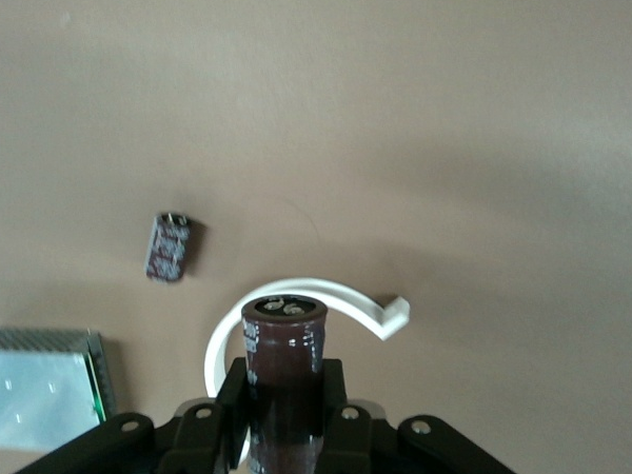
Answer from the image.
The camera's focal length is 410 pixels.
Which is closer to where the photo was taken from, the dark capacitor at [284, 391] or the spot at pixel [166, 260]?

The dark capacitor at [284, 391] is closer to the camera.

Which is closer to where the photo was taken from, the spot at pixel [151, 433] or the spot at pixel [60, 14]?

The spot at pixel [151, 433] is closer to the camera.

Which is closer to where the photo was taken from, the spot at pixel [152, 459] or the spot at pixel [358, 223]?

The spot at pixel [152, 459] is closer to the camera.

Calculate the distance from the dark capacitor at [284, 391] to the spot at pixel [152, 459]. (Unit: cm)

4.2 cm or so.

